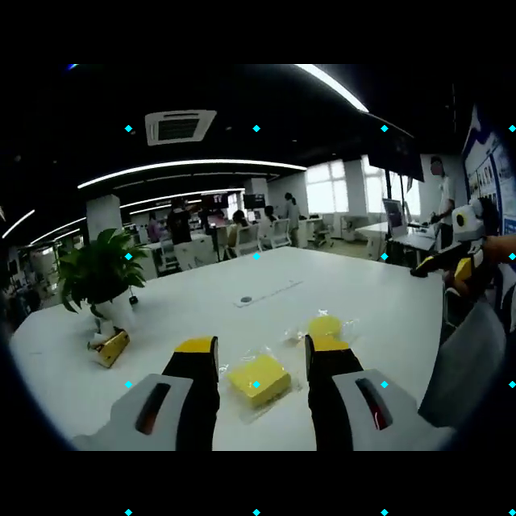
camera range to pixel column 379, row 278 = 58.7 centimetres
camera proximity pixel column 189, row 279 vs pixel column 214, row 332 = Pixel column 214, row 332
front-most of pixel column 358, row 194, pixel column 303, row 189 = Pixel column 358, row 194
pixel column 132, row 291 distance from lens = 72.1 centimetres
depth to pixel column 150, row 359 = 29.4 centimetres
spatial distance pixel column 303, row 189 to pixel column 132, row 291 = 619.7 centimetres
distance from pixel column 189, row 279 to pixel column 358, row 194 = 518.0 centimetres
